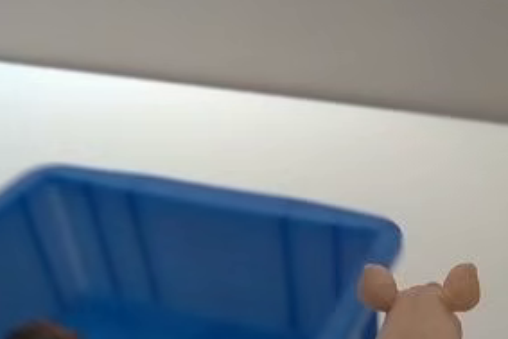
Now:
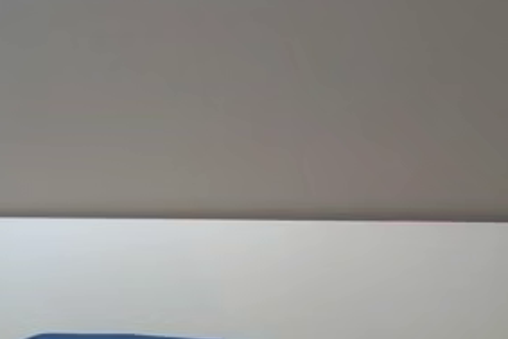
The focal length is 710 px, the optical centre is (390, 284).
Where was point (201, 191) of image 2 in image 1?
[225, 56]
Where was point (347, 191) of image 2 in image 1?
[378, 75]
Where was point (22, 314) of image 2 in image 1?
[27, 157]
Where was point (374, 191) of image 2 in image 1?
[406, 78]
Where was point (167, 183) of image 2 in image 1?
[190, 44]
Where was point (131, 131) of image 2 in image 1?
out of view
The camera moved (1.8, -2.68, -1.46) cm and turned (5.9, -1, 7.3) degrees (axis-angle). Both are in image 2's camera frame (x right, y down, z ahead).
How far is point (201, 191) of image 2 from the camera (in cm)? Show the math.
Match in image 1: (225, 56)
Lens distortion: small
Without the rotation = (225, 56) rotated by (-5.9, 1, -7.3) degrees = (220, 156)
Parallax in y = 156 − 191 = -35 px
Pixels from centre = 156 − 284 = -128 px
Depth = (focal length × move down − pixels from centre × move ahead) / parallax = (710 × (-2.68) − (-128) × (-1.46)) / (-35) = (-1902.8 − 186.88) / (-35) = -2089.68 / (-35) = 59.7 cm
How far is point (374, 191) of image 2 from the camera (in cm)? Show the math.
Match in image 1: (406, 78)
Lens distortion: small
Without the rotation = (406, 78) rotated by (-5.9, 1, -7.3) degrees = (397, 154)
Parallax in y = 154 − 191 = -37 px
Pixels from centre = 154 − 284 = -130 px
Depth = (focal length × move down − pixels from centre × move ahead) / parallax = (710 × (-2.68) − (-130) × (-1.46)) / (-37) = (-1902.8 − 189.8) / (-37) = -2092.6 / (-37) = 56.6 cm
